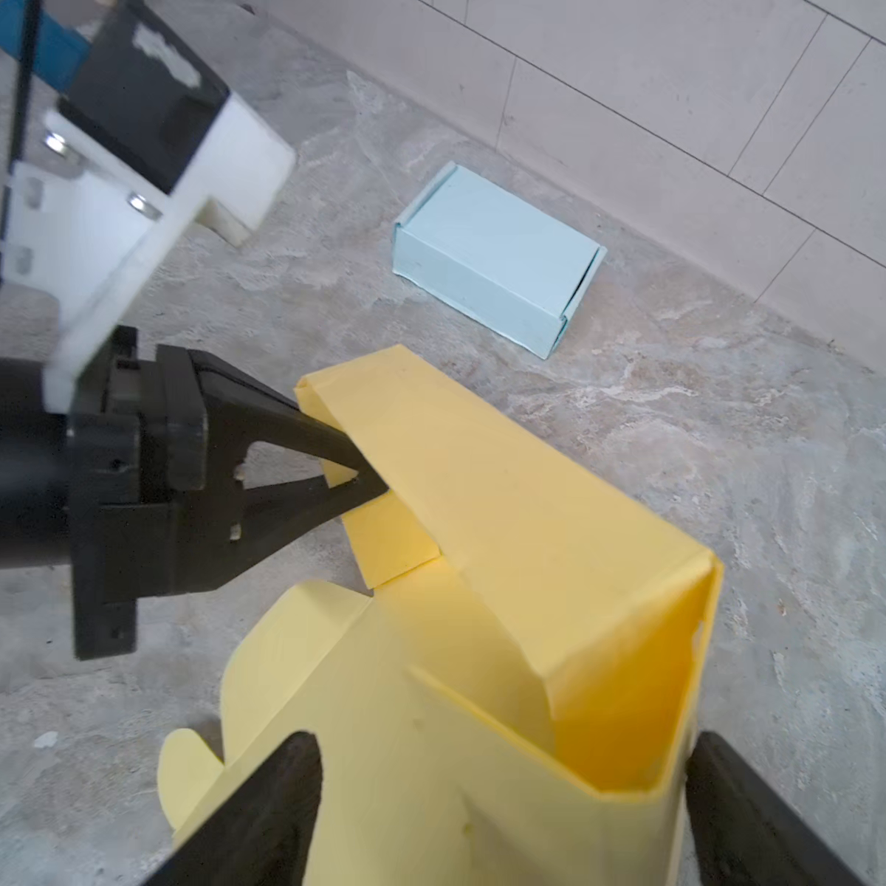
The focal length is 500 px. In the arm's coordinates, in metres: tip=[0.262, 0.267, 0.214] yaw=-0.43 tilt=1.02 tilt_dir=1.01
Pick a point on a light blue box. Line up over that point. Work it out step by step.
Light blue box: at (482, 250)
Going straight down, the gripper lands at: (412, 786)
Offset right in the picture ≈ 0.026 m
Offset up in the picture ≈ 0.346 m
Picture right, in the arm's axes = (cos(yaw), sin(yaw)) = (cos(-0.43), sin(-0.43)) = (0.909, -0.417)
Picture up, in the arm's axes = (-sin(yaw), cos(yaw)) = (0.417, 0.909)
Move = offset right * picture right + offset up * picture up = 0.026 * (0.909, -0.417) + 0.346 * (0.417, 0.909) = (0.168, 0.304) m
New position = tip + move = (0.262, 0.267) + (0.168, 0.304) = (0.430, 0.571) m
Distance to move = sqrt(0.168^2 + 0.304^2) = 0.347 m
Lined up before moving (within 0.02 m)? 0.347 >= 0.02, so no
